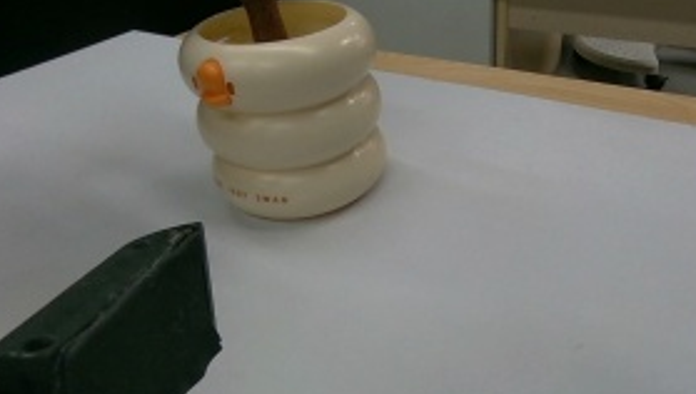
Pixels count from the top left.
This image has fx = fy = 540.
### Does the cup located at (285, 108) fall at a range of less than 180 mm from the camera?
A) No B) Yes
A

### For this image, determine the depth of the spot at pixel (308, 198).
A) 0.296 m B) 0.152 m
A

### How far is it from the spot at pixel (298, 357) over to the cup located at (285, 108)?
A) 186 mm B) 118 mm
B

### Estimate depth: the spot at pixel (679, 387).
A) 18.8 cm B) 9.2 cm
A

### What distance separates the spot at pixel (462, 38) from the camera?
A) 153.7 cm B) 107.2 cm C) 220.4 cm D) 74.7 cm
A

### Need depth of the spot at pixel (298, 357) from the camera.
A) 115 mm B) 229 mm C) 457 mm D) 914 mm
B

